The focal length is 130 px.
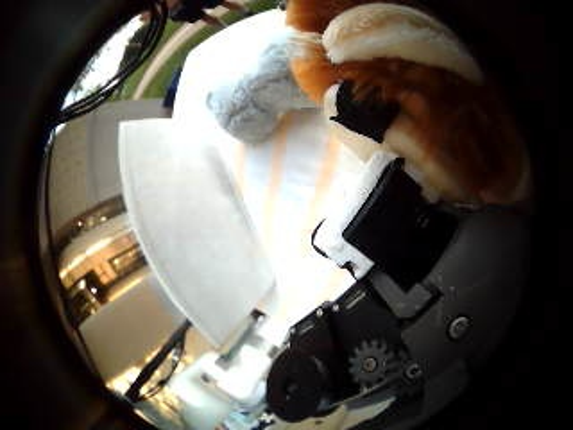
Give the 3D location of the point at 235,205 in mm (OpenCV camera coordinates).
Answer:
(-79, -10, 212)

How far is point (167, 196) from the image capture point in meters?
0.125

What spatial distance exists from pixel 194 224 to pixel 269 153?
0.134 metres

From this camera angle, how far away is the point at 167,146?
0.128 m

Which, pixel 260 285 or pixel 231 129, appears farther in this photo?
pixel 260 285

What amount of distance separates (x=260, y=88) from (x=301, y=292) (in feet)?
0.993

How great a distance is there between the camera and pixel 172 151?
0.442 ft

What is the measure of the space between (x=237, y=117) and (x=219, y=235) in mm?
147

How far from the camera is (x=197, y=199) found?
15.9 cm

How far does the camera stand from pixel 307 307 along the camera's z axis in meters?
0.245

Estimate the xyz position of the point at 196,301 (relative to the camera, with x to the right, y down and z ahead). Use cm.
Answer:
(-10.3, 10.4, 12.1)

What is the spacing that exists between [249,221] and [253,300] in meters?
0.131

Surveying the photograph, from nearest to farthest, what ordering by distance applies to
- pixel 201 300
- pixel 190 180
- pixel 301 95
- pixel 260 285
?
pixel 301 95
pixel 201 300
pixel 190 180
pixel 260 285

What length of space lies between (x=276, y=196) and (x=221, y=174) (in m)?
0.097

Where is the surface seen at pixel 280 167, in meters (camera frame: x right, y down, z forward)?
(-0.006, -0.058, 0.175)

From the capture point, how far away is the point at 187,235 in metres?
0.137

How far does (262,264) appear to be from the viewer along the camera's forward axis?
9.05 inches

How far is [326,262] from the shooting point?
189mm

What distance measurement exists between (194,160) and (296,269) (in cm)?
23.2

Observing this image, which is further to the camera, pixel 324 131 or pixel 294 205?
pixel 294 205

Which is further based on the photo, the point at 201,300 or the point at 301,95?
the point at 201,300

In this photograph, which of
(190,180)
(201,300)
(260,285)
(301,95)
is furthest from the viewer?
(260,285)

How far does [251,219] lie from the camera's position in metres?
0.229
